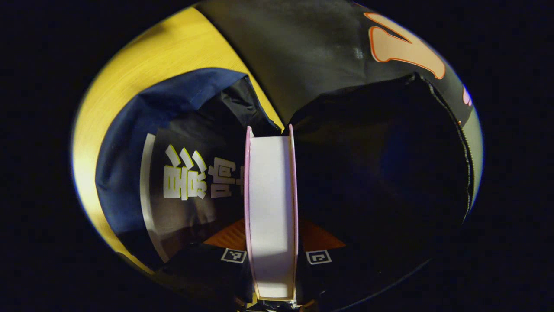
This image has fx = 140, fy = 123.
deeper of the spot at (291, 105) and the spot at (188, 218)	The spot at (291, 105).
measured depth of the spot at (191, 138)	12.1 centimetres.
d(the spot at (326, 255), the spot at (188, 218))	11.9 centimetres.
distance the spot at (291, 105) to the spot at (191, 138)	37.6 centimetres.
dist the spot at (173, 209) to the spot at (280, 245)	9.4 centimetres.
